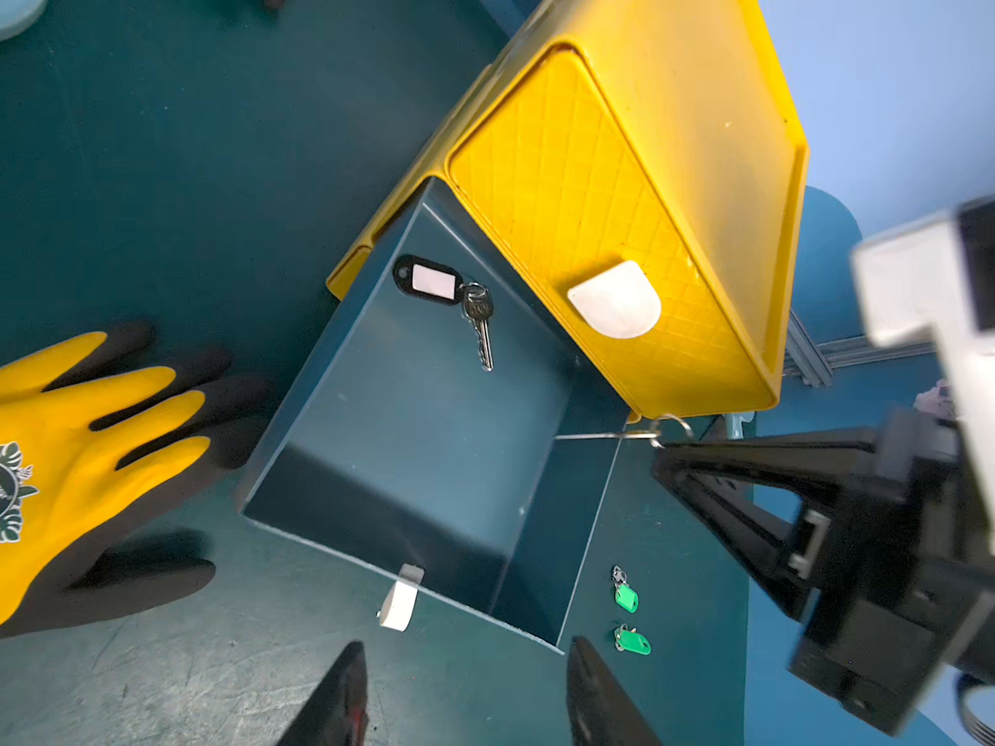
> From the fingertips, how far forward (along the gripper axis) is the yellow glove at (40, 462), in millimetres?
Approx. 93mm.
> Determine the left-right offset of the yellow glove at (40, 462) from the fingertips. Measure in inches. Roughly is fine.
8in to the left.
